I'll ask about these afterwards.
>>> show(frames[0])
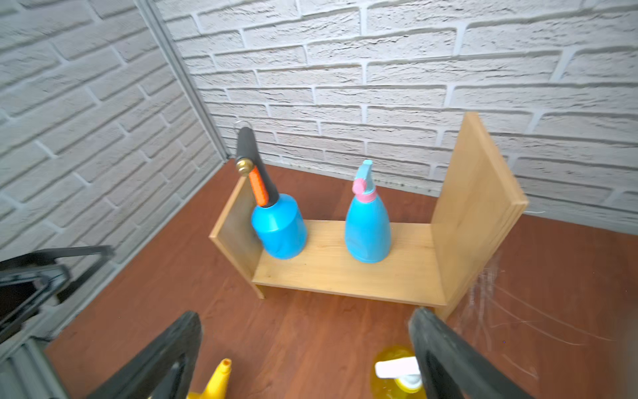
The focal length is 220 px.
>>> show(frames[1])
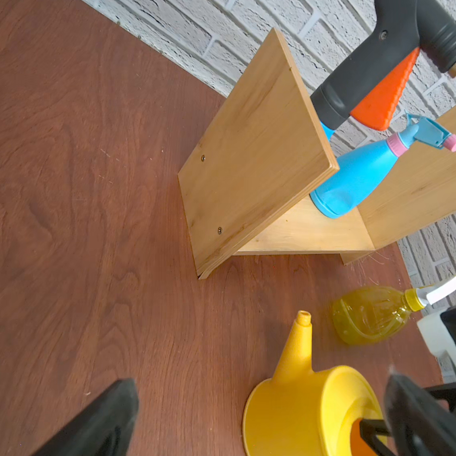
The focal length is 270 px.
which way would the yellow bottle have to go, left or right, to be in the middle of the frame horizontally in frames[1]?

left

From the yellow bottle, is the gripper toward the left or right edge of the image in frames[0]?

right

